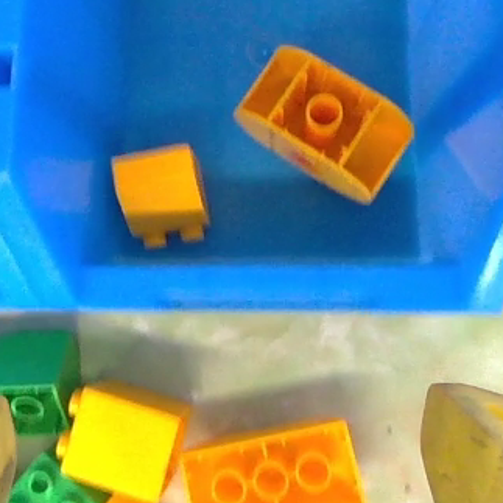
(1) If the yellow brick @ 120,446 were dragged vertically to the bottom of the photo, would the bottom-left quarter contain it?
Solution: yes
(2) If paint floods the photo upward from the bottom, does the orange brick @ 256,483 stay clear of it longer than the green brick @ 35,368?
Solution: no
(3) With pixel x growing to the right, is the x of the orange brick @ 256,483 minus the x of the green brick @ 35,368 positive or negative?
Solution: positive
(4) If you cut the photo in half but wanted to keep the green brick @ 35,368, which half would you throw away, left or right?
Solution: right
